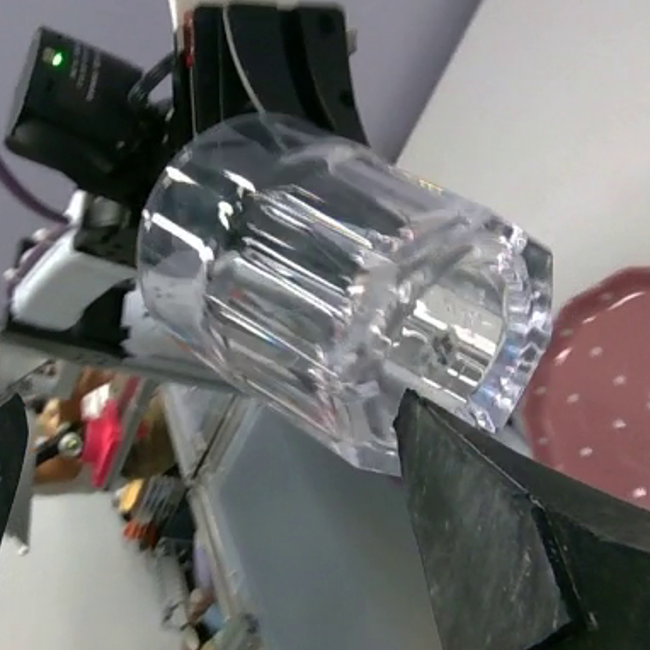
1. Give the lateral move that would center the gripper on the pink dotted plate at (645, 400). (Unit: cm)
30.0 centimetres right
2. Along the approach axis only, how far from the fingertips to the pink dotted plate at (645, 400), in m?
0.182 metres
